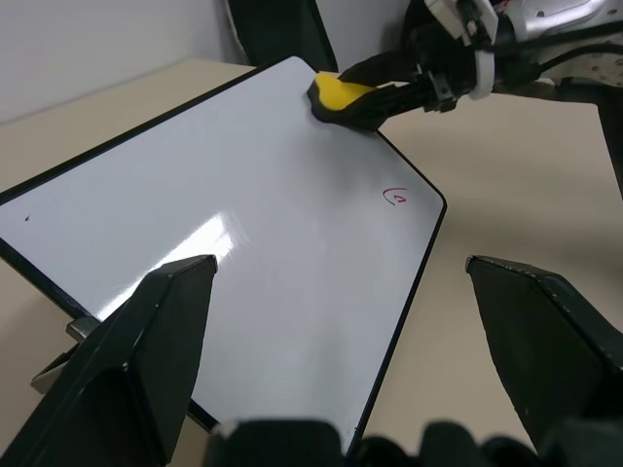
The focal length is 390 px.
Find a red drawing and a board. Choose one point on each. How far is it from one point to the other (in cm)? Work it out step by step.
Red drawing: at (399, 198), depth ≈ 31.1 cm
Board: at (316, 218), depth ≈ 24.7 cm
Difference in the image plane ≈ 7.0 cm
Depth difference = 31.1 - 24.7 = 6.4 cm
Distance = √(difference in the image plane² + depth difference²) = √(7.0² + 6.4²) = 9.5 cm
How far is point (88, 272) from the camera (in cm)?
15.1
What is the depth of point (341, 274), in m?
0.236
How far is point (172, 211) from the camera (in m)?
0.188
